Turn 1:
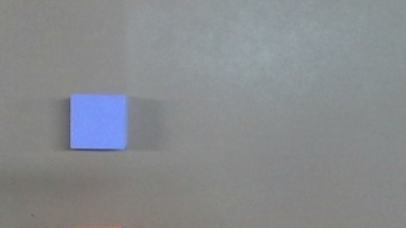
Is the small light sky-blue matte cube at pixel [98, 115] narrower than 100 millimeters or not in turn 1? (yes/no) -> Yes.
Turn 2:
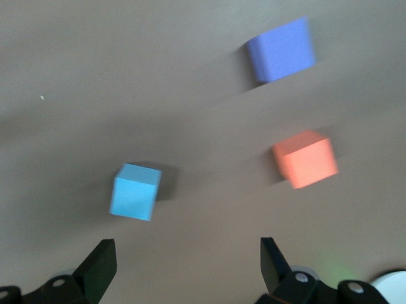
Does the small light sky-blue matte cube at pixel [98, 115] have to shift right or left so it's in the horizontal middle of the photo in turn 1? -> Right.
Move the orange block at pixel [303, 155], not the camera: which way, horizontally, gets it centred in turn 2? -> Left.
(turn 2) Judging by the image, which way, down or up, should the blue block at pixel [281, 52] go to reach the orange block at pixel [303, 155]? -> Down.
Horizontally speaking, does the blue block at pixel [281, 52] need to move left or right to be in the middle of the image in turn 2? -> Left.
